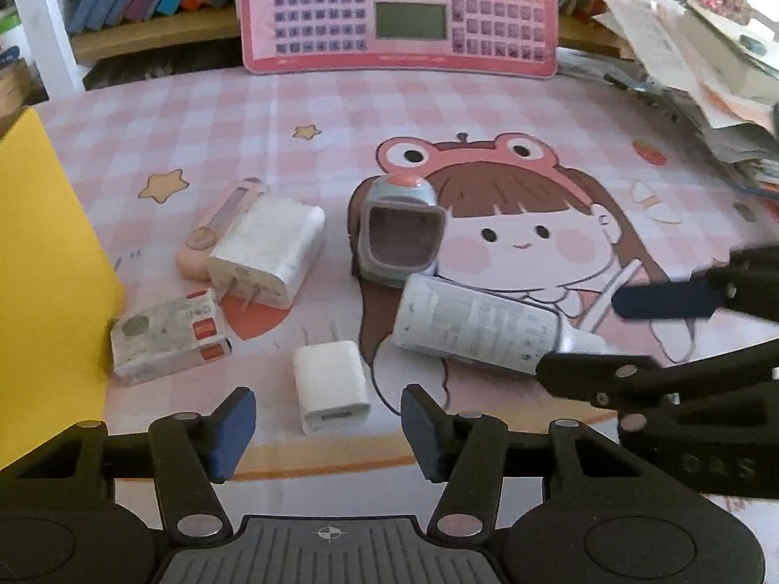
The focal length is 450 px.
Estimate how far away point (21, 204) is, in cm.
12.9
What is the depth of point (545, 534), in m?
0.054
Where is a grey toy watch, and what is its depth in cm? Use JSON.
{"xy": [399, 241], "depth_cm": 21.5}
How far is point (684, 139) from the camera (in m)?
0.338
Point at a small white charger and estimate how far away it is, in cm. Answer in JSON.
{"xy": [331, 387], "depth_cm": 16.6}
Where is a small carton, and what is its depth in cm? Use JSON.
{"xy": [170, 339], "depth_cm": 19.1}
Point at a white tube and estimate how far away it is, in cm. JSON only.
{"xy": [479, 324], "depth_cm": 17.6}
